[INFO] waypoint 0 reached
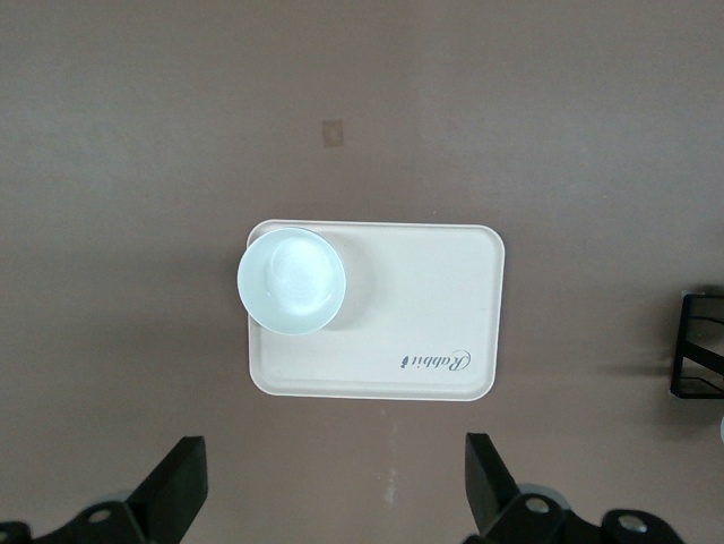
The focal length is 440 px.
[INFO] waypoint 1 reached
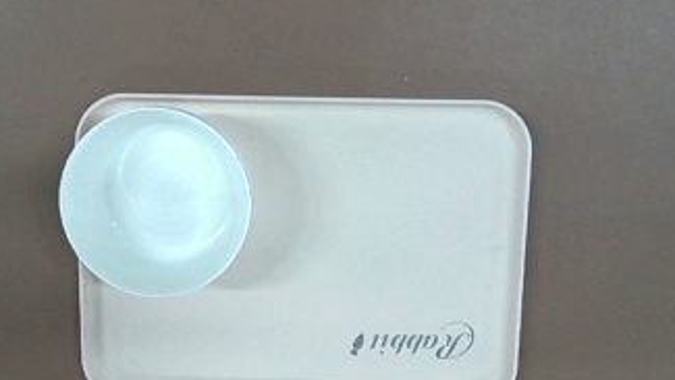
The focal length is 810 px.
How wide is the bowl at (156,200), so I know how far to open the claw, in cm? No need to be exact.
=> 12 centimeters
